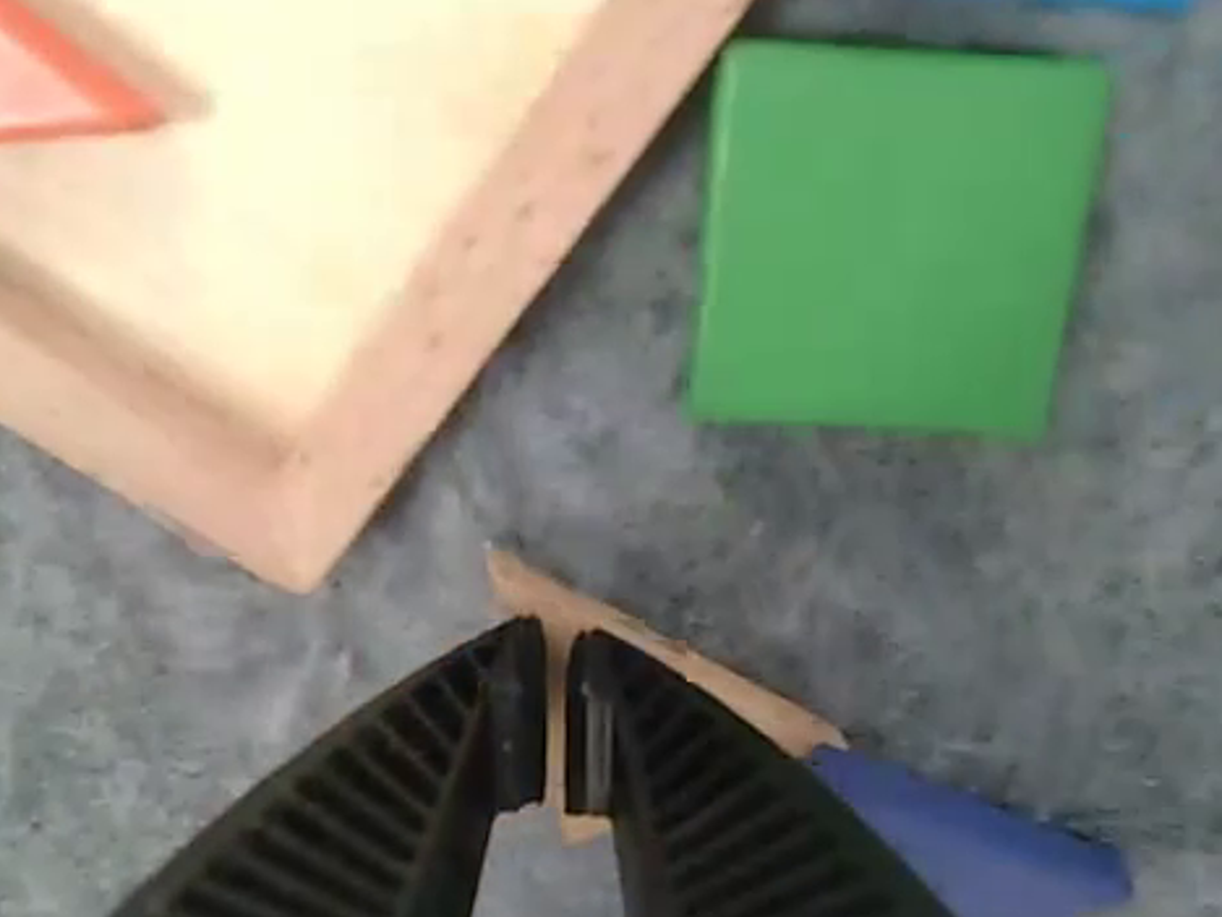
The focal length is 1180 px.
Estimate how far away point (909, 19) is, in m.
0.11
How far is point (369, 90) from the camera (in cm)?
11.3
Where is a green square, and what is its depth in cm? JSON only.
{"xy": [902, 197], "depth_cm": 11.1}
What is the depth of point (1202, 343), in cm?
12.7
